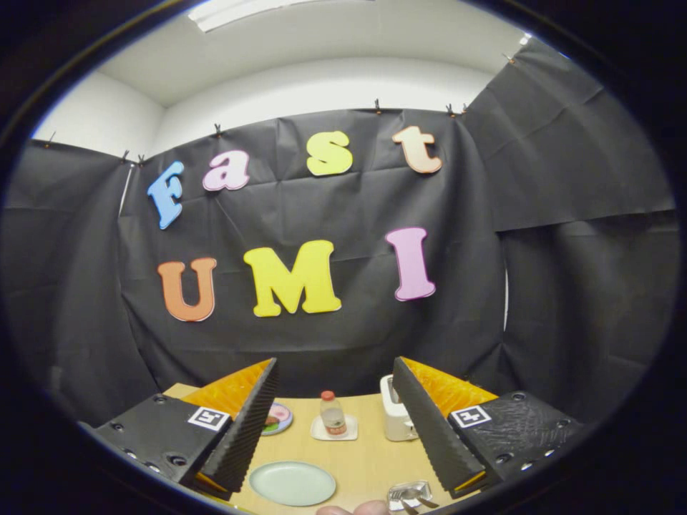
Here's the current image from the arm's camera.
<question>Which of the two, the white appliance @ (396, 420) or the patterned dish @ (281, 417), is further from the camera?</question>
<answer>The patterned dish.</answer>
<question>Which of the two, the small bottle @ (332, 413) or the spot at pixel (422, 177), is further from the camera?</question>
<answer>The spot at pixel (422, 177).</answer>
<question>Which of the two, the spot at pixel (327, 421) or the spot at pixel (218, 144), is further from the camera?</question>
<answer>The spot at pixel (218, 144).</answer>
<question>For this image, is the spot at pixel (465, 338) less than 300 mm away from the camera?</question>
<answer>No.</answer>
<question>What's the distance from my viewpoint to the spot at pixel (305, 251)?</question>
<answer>840 mm.</answer>
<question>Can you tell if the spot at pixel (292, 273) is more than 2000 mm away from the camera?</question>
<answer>No.</answer>
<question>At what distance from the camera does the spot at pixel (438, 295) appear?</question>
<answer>827 mm.</answer>
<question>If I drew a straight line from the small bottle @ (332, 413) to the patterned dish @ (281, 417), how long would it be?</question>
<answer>272 mm.</answer>
